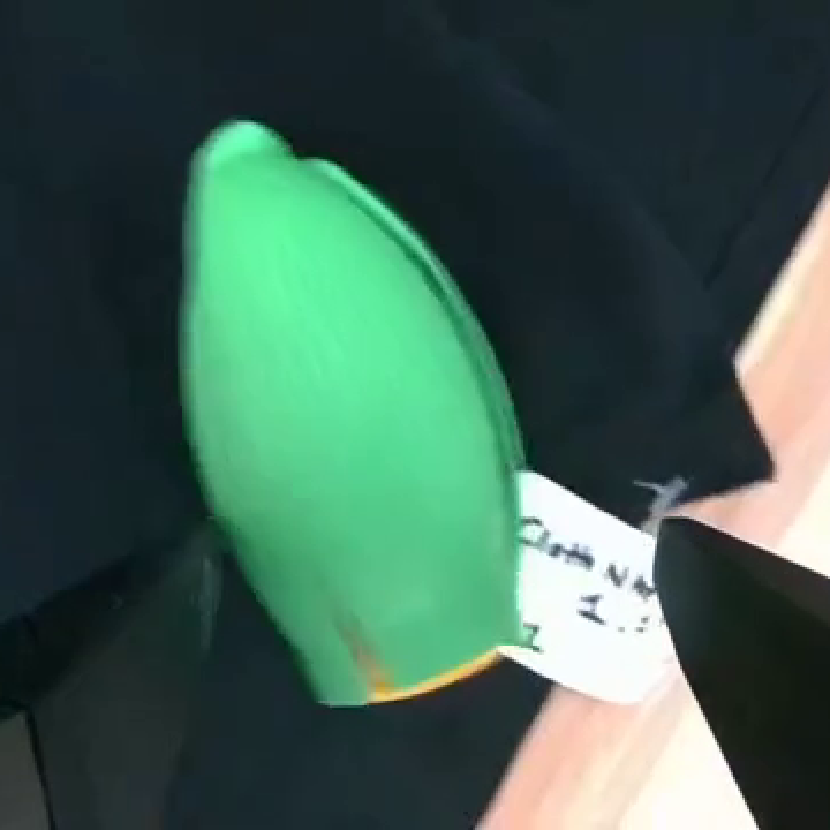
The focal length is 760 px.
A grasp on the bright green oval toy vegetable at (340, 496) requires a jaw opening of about 50 millimetres.
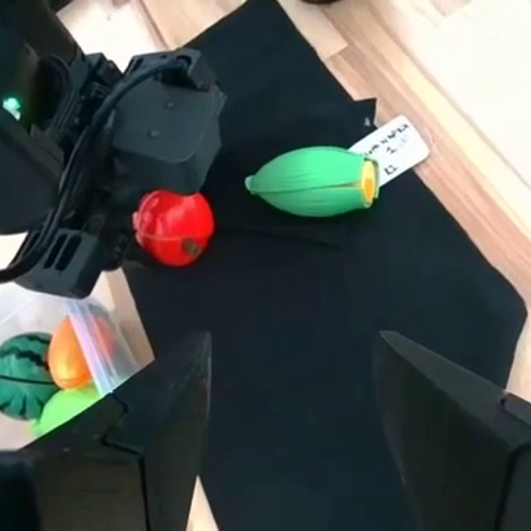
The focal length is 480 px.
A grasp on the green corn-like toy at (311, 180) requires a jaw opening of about 48 millimetres.
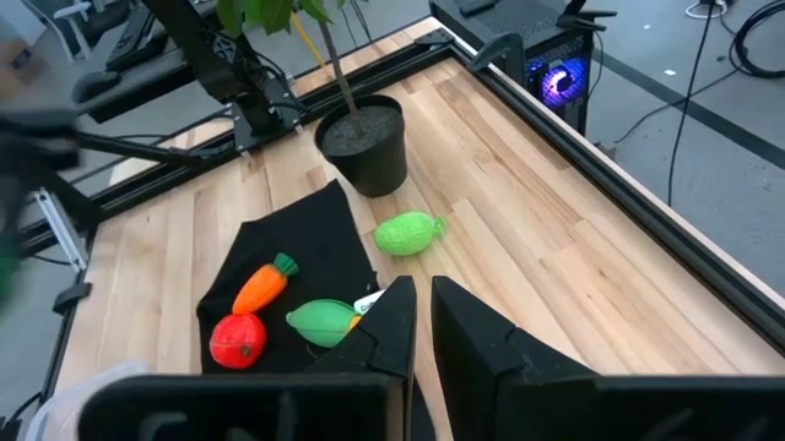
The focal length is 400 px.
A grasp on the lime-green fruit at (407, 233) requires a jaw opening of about 48 millimetres.
